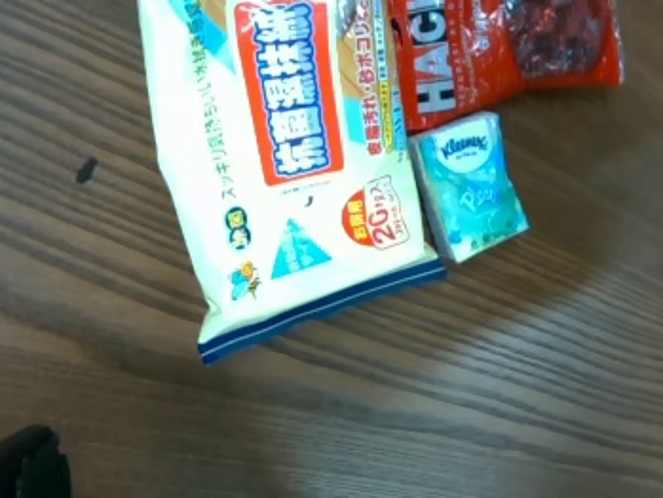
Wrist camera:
In this picture, how far from the camera is pixel column 189, row 189?
A. 16.7 inches B. 11.1 inches C. 25.1 inches
B.

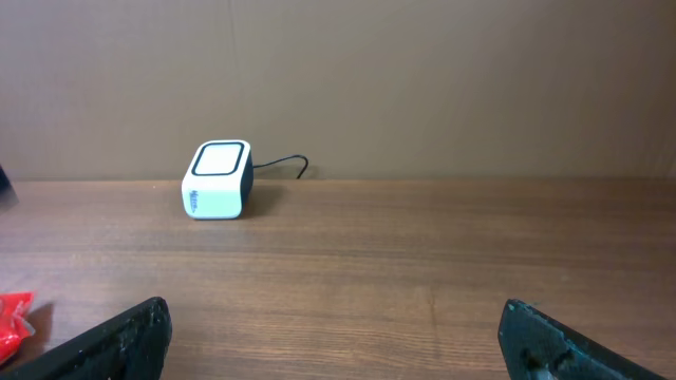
In this picture, how far from the camera is pixel column 538, row 166?
A. 17.1 inches B. 24.0 inches
B.

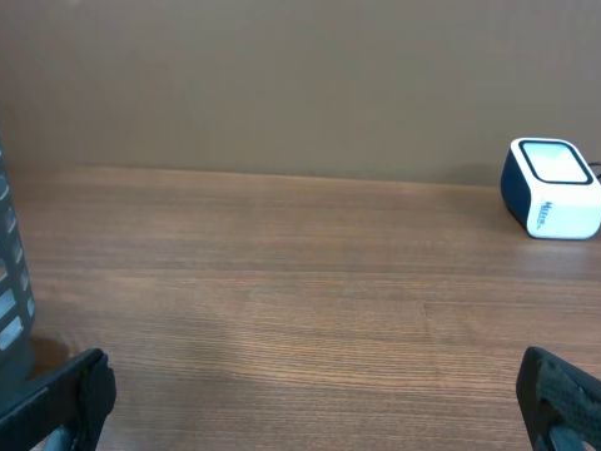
In this picture, how far from the camera is pixel column 213, row 79?
A. 23.2 inches B. 70.3 inches C. 122.4 inches D. 40.4 inches
A.

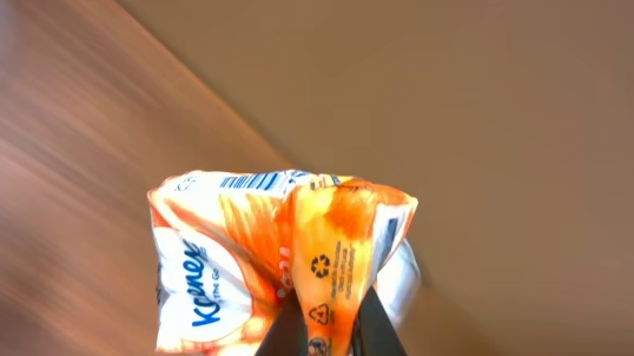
In this picture, how far from the camera is pixel column 167, row 147?
A. 21.3 inches B. 36.2 inches
A.

